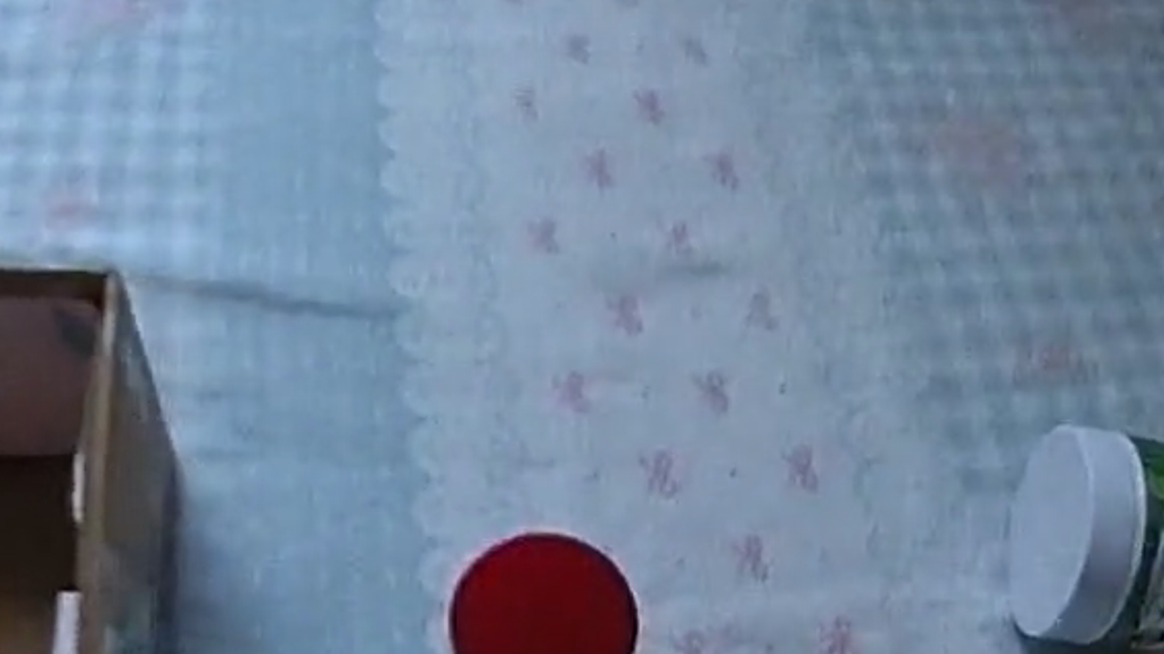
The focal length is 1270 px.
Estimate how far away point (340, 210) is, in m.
0.436
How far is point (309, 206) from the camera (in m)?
0.435
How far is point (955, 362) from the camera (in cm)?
44.4
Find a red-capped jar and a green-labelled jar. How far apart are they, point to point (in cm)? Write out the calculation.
Red-capped jar: at (543, 622), depth ≈ 33.8 cm
Green-labelled jar: at (1125, 539), depth ≈ 35.0 cm
Difference across the image ≈ 17.0 cm
Depth difference = 35.0 − 33.8 = 1.2 cm
Straight-line distance = √(difference across the image² + depth difference²) = √(17.0² + 1.2²) = 17.0 cm
